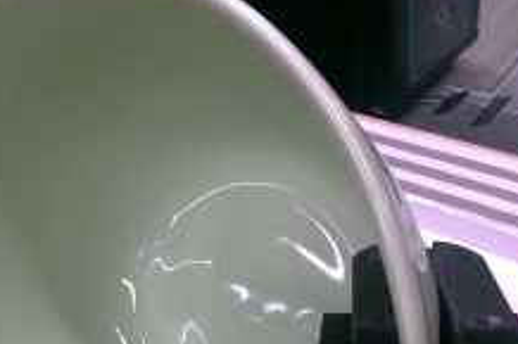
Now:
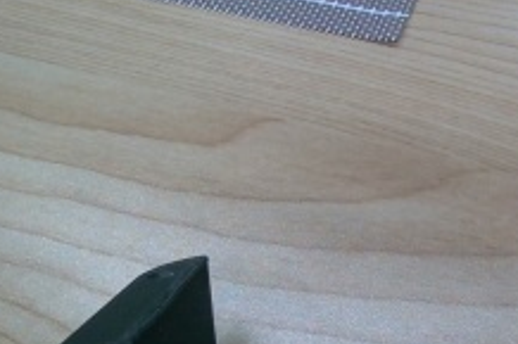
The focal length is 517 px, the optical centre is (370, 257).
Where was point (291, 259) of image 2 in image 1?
out of view
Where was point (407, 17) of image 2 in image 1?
out of view
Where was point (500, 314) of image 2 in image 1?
out of view
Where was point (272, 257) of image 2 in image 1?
out of view
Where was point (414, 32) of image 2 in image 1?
out of view
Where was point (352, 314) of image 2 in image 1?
out of view
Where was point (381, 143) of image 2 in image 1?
out of view
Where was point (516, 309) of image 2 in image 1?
out of view
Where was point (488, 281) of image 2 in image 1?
out of view
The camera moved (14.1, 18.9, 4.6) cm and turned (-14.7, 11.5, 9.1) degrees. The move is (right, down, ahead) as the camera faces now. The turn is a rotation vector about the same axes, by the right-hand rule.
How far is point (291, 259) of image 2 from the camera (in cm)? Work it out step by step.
Same point in image 1: out of view, so can't triangulate
Depth by eye ≈ 11.2 cm
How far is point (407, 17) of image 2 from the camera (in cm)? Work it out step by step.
Same point in image 1: out of view, so can't triangulate
Depth by eye ≈ 15.1 cm
